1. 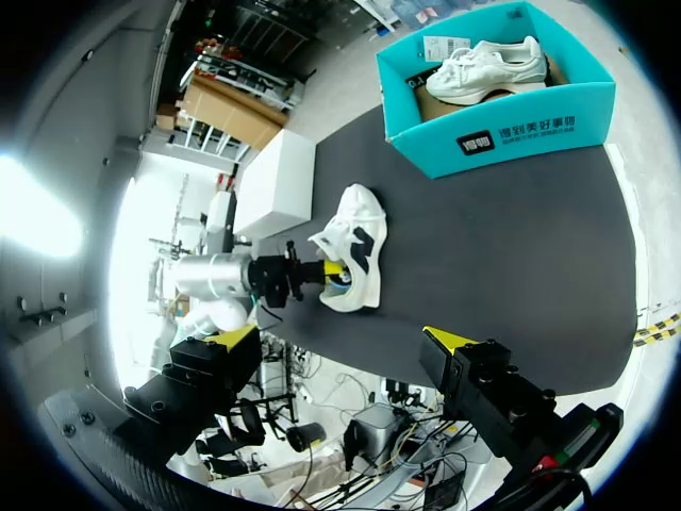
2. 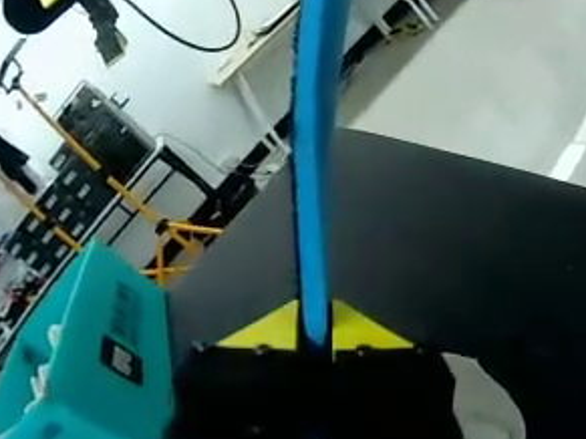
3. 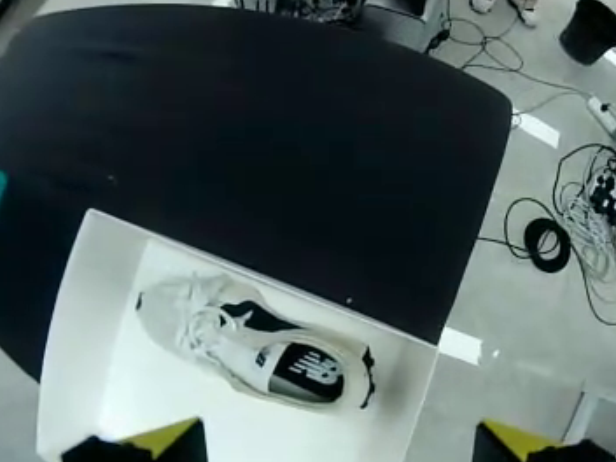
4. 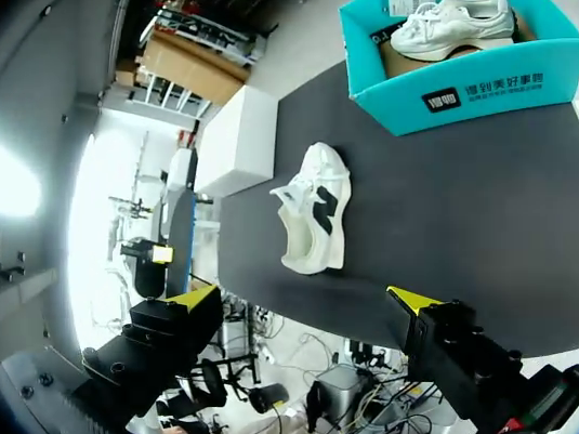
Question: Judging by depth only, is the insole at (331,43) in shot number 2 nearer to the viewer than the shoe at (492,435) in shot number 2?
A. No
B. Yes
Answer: B

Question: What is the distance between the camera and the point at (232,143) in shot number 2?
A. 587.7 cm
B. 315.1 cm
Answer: B

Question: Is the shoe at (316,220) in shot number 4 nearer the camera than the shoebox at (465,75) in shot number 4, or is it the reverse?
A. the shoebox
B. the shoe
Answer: A

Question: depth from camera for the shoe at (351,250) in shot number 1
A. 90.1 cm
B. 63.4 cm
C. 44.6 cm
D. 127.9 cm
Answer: C

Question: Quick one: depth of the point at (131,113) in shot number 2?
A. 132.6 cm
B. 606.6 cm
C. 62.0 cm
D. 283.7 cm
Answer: D

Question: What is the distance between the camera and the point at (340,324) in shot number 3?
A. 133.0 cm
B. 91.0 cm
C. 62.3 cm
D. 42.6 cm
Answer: D

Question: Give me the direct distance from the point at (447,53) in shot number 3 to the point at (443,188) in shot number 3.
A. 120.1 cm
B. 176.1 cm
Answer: A

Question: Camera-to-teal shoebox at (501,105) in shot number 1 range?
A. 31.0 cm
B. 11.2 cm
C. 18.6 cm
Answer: C

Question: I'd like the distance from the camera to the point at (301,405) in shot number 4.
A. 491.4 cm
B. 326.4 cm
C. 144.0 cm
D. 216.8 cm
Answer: C

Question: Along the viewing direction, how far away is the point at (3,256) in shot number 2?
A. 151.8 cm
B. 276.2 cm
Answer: B

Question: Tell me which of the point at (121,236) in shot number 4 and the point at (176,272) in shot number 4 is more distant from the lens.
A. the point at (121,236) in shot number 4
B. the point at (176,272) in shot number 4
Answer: A

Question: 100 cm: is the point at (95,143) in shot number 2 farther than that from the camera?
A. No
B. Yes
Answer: B

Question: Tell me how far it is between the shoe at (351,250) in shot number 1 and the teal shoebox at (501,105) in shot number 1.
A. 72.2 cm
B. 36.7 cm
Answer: B

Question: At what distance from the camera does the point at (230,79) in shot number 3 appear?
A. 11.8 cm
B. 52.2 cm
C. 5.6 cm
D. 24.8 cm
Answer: B

